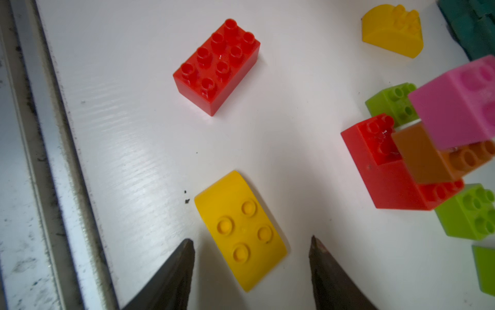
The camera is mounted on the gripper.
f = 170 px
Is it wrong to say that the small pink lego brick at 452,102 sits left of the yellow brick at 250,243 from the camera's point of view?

yes

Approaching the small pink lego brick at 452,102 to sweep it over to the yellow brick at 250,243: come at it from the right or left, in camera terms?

right

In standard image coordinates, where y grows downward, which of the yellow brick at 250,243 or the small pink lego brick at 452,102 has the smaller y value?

the small pink lego brick

